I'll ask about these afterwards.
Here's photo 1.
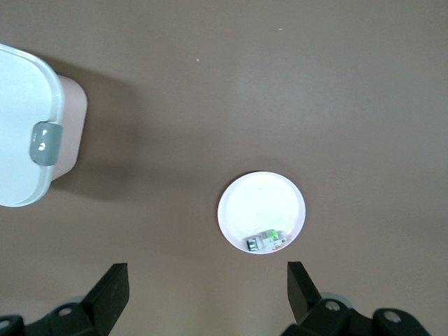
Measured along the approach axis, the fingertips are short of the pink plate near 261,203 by 41.5 centimeters.
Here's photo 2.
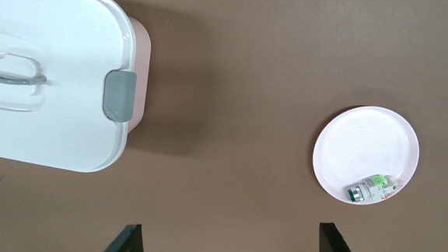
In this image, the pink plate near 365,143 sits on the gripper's right.
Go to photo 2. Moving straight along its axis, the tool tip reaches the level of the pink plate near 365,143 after 37.1 centimeters.
